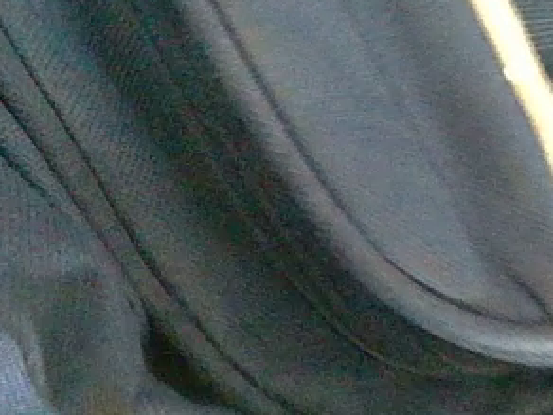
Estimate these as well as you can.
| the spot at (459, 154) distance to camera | 13.7 cm |
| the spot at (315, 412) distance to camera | 13.6 cm |
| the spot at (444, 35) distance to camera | 13.8 cm |
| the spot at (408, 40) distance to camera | 13.9 cm |
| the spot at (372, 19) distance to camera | 14.0 cm |
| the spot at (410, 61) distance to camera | 13.9 cm |
